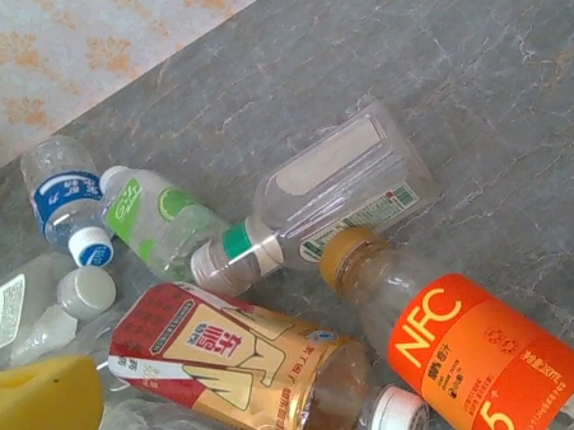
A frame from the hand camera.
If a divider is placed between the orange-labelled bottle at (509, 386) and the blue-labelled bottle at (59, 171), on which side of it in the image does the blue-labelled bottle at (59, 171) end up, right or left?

Left

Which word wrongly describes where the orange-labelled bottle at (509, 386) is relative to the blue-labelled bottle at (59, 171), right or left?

Left

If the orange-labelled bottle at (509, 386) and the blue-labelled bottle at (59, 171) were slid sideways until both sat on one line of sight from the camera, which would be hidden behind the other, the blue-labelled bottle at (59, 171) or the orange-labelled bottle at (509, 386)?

The blue-labelled bottle

